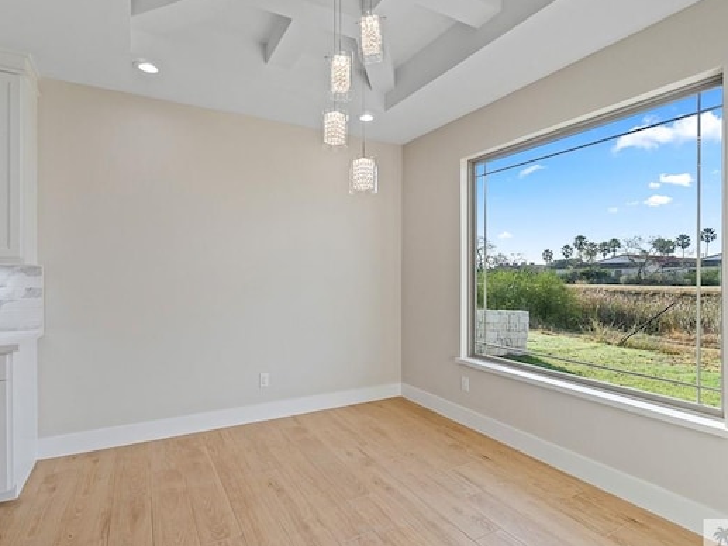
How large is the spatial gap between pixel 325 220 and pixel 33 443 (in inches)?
107

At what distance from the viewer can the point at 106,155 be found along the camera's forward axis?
2.95 m

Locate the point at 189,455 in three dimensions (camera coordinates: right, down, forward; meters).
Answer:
(-1.24, 1.29, 2.85)

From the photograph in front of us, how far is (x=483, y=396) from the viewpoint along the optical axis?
3285 mm

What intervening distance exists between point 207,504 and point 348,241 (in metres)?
2.45

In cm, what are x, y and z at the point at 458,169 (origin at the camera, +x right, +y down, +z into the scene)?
(83, -91, 356)

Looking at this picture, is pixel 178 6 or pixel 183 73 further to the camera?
pixel 183 73

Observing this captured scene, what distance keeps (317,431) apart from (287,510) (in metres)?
1.07

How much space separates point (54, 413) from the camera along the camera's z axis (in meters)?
2.81

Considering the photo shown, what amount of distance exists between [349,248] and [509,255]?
4.86 feet

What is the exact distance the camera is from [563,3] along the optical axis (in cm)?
203

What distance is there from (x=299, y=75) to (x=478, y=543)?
316 centimetres

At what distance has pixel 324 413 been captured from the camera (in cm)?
371

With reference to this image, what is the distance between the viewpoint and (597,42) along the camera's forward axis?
235cm

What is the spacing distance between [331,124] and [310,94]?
3.79 ft

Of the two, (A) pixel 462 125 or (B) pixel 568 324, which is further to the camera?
(A) pixel 462 125

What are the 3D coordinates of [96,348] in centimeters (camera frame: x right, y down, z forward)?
(-196, 55, 293)

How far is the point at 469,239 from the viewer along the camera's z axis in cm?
361

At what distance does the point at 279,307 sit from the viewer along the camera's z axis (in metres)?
3.62

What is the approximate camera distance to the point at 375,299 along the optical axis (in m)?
4.13

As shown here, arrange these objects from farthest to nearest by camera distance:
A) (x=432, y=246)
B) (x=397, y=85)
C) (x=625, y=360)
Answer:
(x=432, y=246)
(x=397, y=85)
(x=625, y=360)

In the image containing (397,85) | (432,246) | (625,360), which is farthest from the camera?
(432,246)

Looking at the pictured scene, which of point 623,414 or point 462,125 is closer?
point 623,414
